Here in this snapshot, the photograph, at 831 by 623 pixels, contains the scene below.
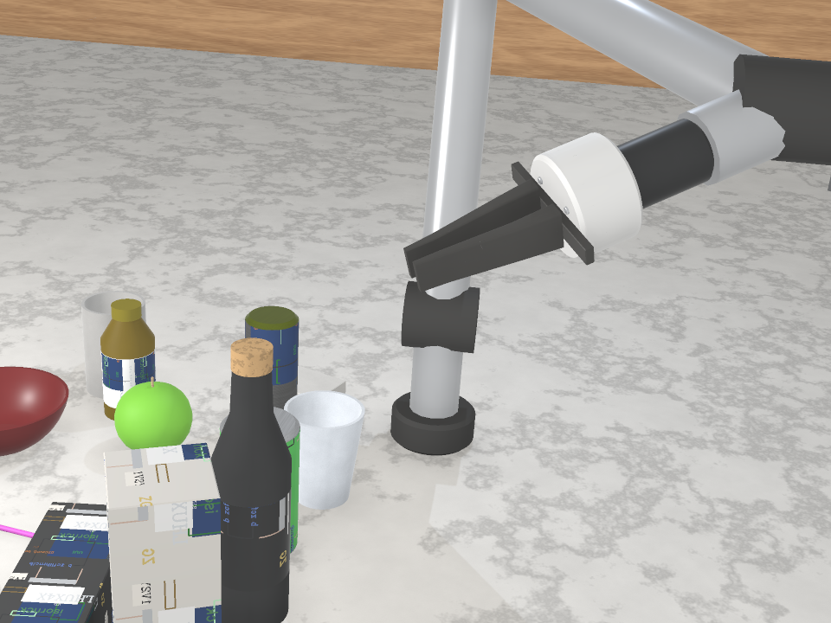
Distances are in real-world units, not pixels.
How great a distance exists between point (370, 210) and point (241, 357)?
110.1cm

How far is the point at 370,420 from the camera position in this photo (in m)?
1.155

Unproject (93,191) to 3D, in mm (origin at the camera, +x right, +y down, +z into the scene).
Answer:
(-550, -205, 1834)

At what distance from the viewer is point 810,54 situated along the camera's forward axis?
2980 millimetres

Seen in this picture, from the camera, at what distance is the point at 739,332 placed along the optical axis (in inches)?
56.79

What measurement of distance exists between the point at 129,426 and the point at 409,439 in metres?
0.276

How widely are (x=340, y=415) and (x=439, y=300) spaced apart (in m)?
0.148

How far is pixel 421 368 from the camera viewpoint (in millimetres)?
1079

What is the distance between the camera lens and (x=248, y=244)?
1640mm

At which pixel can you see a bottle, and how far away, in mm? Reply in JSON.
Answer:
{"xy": [254, 493], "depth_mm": 780}

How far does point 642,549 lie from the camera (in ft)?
3.165

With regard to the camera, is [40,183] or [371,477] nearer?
[371,477]

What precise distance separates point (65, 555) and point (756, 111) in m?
0.581

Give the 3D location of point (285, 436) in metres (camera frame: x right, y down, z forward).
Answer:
(-0.106, 0.102, 0.870)

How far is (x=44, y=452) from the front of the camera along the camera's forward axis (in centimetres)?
105.3

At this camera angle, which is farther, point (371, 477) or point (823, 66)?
point (371, 477)

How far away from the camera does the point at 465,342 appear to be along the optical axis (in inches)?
41.38

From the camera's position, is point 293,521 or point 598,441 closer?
point 293,521
